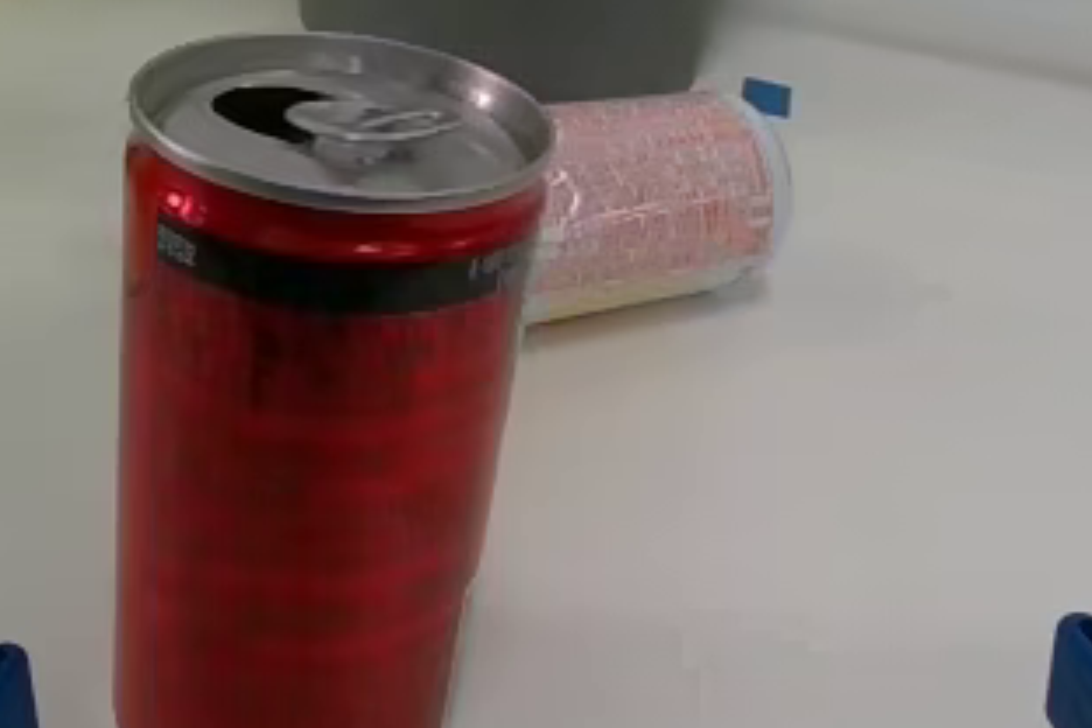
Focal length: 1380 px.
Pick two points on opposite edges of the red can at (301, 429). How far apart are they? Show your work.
Real size ≈ 4.9 cm
Edge pixels: (122, 426), (503, 434)
Size in pixels = sqrt((503 - 122)^2 + (434 - 426)^2) = 381 px
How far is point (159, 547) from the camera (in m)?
0.176
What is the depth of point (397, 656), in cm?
18.6
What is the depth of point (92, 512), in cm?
25.5
